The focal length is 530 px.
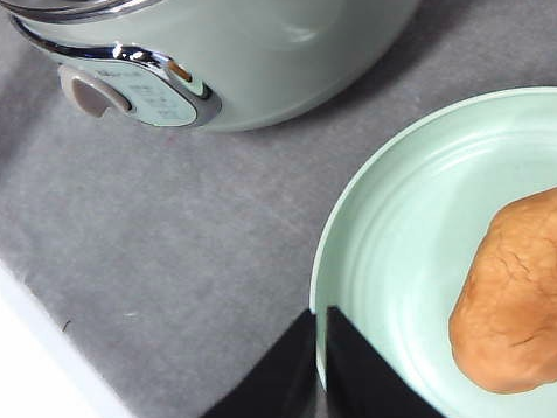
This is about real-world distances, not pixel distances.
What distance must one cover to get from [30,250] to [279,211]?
0.649 feet

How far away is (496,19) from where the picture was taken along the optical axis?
0.290m

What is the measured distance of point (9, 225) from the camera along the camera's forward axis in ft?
1.363

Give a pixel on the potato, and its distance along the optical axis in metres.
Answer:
(537, 288), 0.191 metres

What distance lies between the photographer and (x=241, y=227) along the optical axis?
0.327m

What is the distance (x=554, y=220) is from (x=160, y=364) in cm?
23.5

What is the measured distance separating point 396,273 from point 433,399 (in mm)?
63

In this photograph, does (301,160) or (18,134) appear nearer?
(301,160)

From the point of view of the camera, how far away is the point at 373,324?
27.0 centimetres

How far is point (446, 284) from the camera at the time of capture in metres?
0.261

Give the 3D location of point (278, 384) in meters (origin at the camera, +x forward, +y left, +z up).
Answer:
(0.089, 0.000, -0.029)

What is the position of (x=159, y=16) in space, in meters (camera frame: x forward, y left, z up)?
(0.222, 0.049, 0.079)

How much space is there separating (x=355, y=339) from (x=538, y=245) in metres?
0.123

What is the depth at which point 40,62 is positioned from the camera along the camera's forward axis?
45.6 centimetres

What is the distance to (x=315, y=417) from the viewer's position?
27.6cm

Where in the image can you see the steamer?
(274, 26)

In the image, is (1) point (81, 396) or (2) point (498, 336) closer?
(2) point (498, 336)

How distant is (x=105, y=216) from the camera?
1.238 feet

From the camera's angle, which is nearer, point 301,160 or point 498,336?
point 498,336
